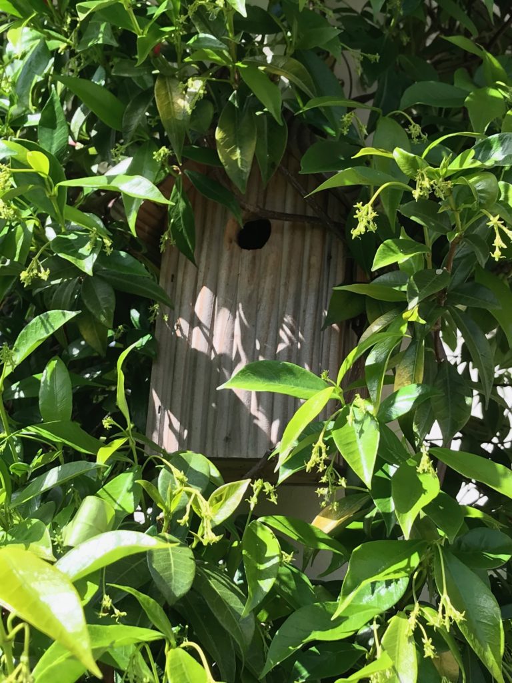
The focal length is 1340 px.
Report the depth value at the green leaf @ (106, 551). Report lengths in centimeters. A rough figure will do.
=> approx. 77 cm
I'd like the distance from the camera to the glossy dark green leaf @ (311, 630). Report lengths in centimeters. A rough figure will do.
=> approx. 90 cm
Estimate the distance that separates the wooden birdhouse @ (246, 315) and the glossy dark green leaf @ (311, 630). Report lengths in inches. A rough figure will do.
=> approx. 14 in
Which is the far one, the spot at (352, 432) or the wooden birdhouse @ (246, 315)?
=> the wooden birdhouse @ (246, 315)
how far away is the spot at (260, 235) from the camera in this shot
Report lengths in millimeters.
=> approx. 1252 mm
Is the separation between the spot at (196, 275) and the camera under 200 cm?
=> yep
